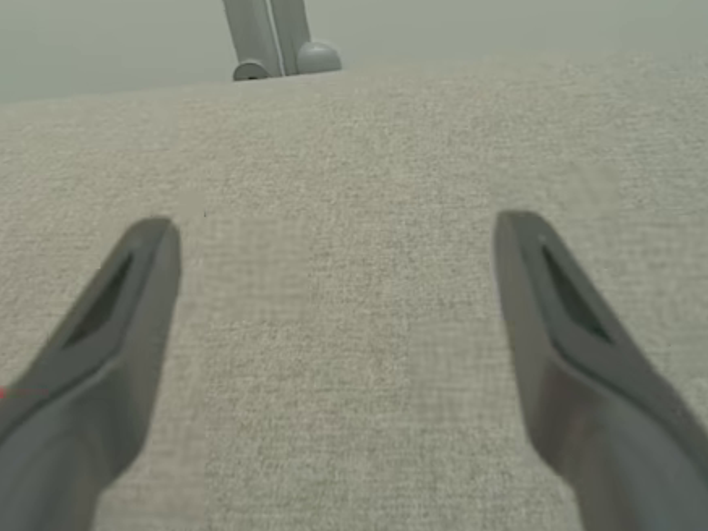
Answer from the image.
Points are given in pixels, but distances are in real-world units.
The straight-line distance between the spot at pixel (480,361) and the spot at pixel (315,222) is 3 inches.
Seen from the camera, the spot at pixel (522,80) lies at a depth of 15 inches.
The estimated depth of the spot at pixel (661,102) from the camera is 13 inches.
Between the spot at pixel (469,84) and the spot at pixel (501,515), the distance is 9 inches.
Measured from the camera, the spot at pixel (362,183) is 12 inches away.
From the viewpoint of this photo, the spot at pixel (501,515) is 8 inches away.
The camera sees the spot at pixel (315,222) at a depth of 11 inches.
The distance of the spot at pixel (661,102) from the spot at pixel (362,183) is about 5 inches.
